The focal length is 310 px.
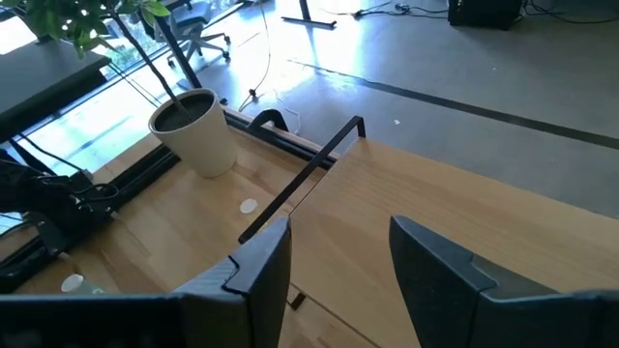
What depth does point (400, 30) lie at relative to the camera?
8.698 feet

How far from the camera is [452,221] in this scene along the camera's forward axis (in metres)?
0.300

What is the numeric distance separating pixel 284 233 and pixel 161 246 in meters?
0.537

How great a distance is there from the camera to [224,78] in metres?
2.775

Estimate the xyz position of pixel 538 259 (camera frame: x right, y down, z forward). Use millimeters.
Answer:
(187, 72, 262)

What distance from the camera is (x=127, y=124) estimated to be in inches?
101.77

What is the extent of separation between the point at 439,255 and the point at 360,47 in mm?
2773

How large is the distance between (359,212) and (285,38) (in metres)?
3.073

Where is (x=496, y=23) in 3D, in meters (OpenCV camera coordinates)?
(1.352, -1.135, 2.329)

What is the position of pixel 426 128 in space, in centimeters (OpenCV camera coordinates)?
(62.9, -26.8, 179.5)

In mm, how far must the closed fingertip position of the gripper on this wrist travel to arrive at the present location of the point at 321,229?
216

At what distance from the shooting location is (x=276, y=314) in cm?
7.9

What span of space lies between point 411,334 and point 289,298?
0.228 m

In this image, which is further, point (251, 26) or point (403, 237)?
point (251, 26)

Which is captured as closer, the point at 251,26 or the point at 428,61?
the point at 428,61

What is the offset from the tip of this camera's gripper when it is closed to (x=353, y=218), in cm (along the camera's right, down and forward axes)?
(2.8, 2.7, 21.5)

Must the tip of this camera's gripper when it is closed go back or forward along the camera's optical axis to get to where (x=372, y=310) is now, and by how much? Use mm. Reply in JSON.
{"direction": "forward", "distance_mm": 148}

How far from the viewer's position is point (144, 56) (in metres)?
0.515

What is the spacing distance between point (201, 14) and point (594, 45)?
303.1 centimetres

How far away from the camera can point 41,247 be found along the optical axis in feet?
1.904

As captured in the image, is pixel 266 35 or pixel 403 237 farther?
pixel 266 35

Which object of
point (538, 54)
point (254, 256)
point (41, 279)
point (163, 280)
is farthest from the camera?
point (538, 54)

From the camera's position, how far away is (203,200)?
1.967ft

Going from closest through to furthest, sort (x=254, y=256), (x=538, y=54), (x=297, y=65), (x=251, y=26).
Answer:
1. (x=254, y=256)
2. (x=538, y=54)
3. (x=297, y=65)
4. (x=251, y=26)

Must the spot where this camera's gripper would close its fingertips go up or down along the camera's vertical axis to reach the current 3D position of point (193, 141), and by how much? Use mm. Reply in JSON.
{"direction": "up", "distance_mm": 77}

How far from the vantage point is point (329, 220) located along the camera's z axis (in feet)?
1.075

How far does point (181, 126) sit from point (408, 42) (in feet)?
7.711
